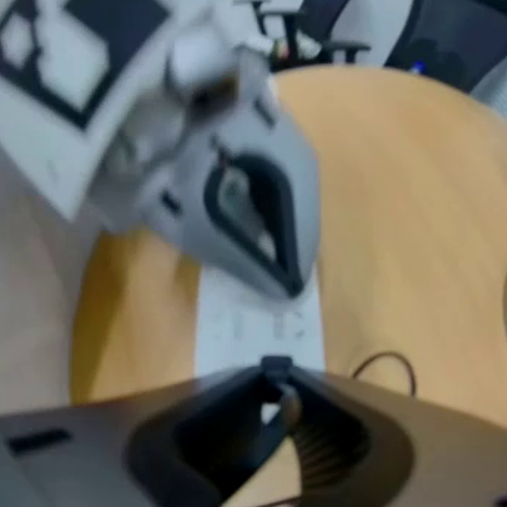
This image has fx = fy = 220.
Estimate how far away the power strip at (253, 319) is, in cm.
16.8
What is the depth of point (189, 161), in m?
0.113
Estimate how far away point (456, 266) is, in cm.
19.6
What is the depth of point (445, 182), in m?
0.239
